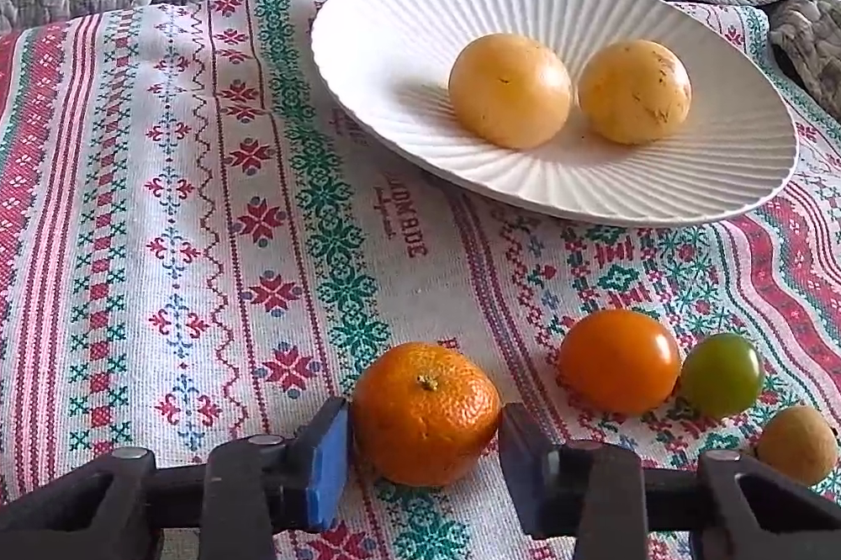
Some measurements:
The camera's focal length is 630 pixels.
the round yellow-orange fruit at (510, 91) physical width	48mm.
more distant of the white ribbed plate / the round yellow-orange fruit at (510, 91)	The white ribbed plate.
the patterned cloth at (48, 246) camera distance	188mm.
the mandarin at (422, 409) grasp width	34mm.
